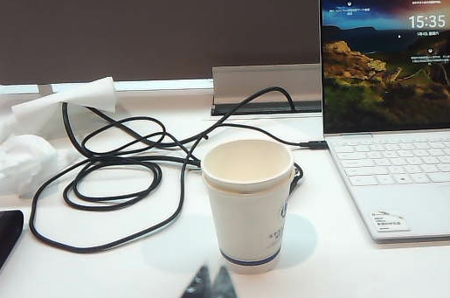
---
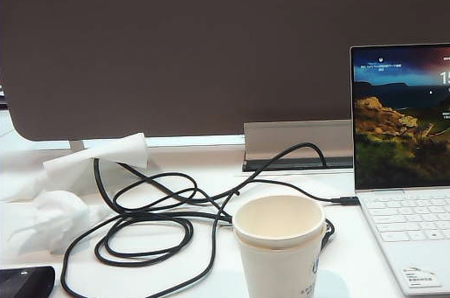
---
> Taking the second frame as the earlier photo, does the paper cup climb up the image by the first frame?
yes
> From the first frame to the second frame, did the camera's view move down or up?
up
